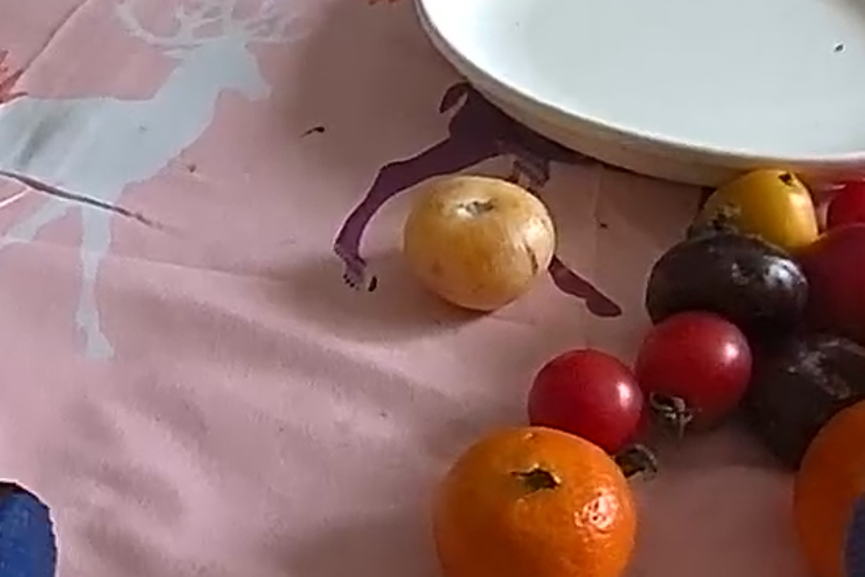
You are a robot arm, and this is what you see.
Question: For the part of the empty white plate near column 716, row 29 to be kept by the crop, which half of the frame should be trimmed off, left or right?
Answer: left

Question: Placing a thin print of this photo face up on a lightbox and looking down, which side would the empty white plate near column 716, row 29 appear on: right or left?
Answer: right

